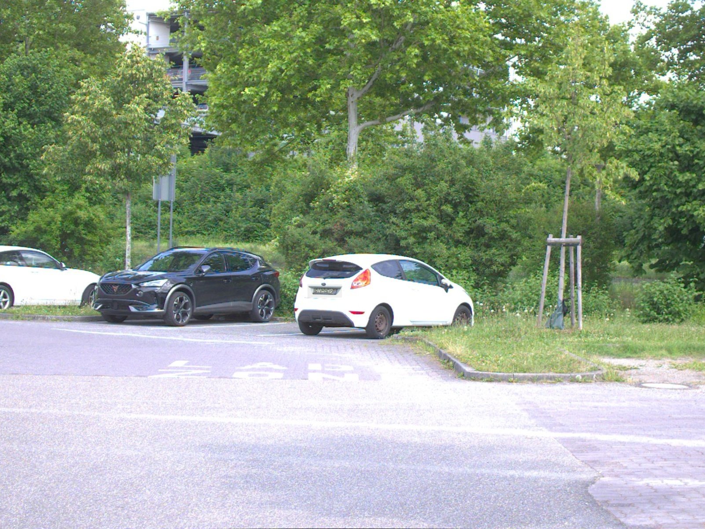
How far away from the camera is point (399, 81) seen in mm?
43965

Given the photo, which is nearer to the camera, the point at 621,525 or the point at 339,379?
the point at 621,525

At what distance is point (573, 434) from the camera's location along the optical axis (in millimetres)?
11730

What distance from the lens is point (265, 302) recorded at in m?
30.5

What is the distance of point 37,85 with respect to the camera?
145 ft

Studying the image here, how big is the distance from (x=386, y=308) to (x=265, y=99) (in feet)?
63.3

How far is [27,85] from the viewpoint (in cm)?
4497

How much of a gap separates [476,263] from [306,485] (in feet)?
85.3

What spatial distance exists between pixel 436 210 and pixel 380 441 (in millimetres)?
24494

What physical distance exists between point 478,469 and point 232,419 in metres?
3.29

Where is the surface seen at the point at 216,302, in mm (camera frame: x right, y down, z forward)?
(-2659, 735, 29505)

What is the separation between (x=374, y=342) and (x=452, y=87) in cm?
2284

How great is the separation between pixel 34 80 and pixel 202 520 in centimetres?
3771

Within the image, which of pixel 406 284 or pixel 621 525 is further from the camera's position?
pixel 406 284

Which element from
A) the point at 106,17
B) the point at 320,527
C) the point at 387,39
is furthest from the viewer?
the point at 106,17

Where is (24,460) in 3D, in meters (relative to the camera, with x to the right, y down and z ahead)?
(-2.21, 1.31, 10.13)

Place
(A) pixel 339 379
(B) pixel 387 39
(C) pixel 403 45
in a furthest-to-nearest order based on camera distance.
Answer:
1. (C) pixel 403 45
2. (B) pixel 387 39
3. (A) pixel 339 379

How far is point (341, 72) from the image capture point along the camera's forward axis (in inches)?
1741

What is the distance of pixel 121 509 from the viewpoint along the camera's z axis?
330 inches

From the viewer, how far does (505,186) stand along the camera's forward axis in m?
34.7

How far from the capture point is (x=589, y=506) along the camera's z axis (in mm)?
8626

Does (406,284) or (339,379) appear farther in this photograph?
(406,284)

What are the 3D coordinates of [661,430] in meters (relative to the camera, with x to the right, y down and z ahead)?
(2.48, 1.32, 12.16)
